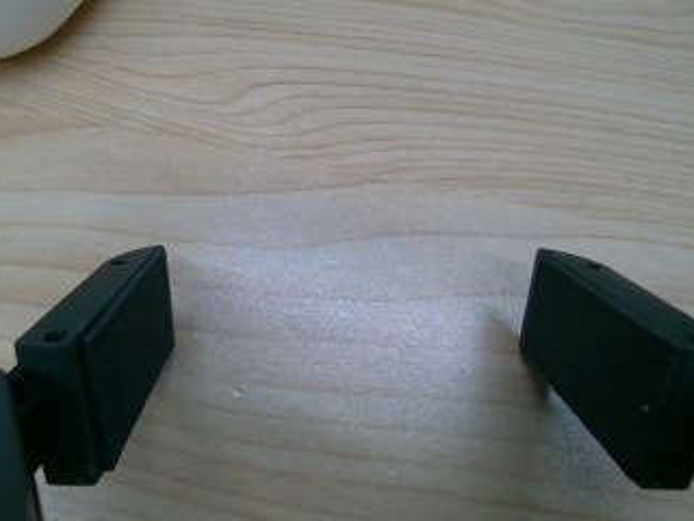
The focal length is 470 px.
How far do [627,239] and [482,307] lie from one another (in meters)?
0.043

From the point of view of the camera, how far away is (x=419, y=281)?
112mm

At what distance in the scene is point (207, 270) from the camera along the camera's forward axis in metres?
0.108

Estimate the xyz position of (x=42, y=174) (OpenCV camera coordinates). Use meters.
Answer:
(-0.080, -0.022, 0.117)

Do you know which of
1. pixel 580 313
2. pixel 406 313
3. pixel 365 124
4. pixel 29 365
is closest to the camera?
pixel 29 365

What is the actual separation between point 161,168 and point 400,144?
64mm

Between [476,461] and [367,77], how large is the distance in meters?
0.107

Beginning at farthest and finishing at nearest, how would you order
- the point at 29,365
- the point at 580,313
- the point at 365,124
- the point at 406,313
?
1. the point at 365,124
2. the point at 406,313
3. the point at 580,313
4. the point at 29,365

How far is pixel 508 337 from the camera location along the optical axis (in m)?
0.107

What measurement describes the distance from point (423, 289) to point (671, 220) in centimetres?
6.8

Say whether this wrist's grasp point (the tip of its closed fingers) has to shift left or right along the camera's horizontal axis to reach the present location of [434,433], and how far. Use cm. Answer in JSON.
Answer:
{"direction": "right", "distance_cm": 1.8}

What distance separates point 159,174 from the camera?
4.71 inches

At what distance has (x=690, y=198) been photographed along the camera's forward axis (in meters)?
0.129

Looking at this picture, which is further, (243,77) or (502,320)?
(243,77)

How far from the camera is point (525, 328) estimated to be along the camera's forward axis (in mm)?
105

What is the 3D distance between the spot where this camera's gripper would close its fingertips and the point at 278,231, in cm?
2.2

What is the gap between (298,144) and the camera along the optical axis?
0.128 metres

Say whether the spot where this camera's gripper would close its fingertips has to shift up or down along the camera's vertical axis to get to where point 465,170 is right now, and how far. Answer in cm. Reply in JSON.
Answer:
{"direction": "up", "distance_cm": 3.0}

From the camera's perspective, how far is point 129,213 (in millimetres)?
114

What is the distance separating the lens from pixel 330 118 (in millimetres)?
133

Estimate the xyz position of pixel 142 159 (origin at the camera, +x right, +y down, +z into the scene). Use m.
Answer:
(-0.055, -0.027, 0.122)

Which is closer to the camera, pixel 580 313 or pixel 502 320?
pixel 580 313

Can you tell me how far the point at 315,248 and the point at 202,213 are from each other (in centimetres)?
3.0

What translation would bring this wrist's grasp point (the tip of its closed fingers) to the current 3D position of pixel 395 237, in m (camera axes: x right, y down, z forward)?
(0.012, -0.012, 0.004)

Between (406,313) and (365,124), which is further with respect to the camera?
(365,124)

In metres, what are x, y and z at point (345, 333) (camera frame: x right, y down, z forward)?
(0.000, 0.016, 0.104)

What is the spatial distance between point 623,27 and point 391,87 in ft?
0.274
